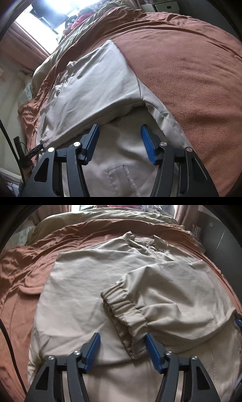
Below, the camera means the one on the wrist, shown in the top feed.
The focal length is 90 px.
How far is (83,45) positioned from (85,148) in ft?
1.74

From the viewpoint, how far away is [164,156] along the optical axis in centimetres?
6.2

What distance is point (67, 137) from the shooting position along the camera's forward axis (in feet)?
0.57

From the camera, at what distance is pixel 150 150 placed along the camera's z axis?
8.2cm

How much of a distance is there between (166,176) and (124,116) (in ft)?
0.37

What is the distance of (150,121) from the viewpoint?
0.420ft

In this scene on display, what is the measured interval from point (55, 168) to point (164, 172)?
8.3 centimetres

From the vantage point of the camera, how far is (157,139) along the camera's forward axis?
0.09 m

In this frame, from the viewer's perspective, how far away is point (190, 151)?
0.06 metres

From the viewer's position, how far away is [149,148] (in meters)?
0.08

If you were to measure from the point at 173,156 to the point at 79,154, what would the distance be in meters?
0.08

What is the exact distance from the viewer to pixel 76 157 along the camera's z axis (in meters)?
0.06

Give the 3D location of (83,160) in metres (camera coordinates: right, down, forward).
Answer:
(-0.030, 0.047, 0.064)

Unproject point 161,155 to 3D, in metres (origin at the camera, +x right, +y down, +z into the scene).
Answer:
(0.036, 0.045, 0.068)

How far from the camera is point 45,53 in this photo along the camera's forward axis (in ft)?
3.22

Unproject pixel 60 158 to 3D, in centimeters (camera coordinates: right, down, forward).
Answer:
(-5.3, 5.0, 6.4)
